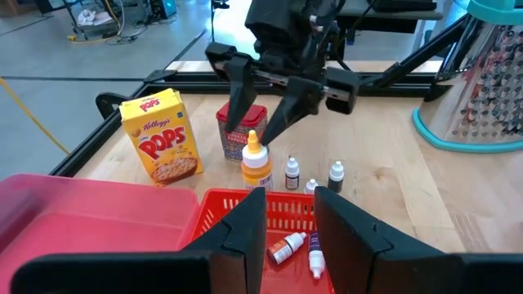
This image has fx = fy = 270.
Select the object farther from the gripper's fingertips: the yellow cereal box at x=155, y=118 or the pink tray at x=68, y=216.
The pink tray

The yellow cap at x=253, y=143 must be brought in line with the gripper. Does it move left or right in the image?
Right

Moving the pink tray at x=68, y=216 toward the orange-capped bottle: is that a move to the left or to the right in this view?
Right

When the yellow cap at x=253, y=143 is moved to the pink tray at x=68, y=216, is the motion up or down in the image?
Down

